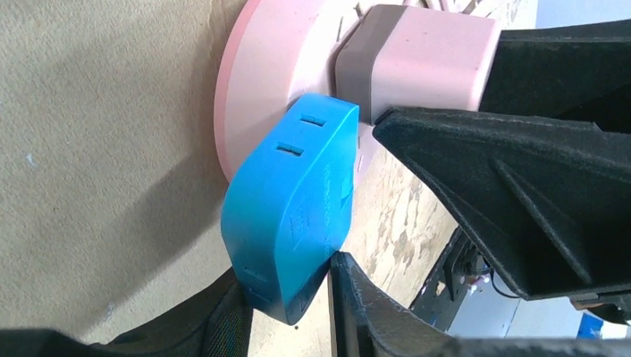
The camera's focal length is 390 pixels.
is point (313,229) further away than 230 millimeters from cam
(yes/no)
no
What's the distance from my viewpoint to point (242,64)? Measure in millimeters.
around 120 millimeters
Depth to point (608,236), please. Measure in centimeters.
around 11.1 centimeters
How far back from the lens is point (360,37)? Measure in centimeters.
around 12.4 centimeters
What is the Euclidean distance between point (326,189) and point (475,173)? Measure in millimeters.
around 48 millimeters
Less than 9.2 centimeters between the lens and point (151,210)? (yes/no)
no
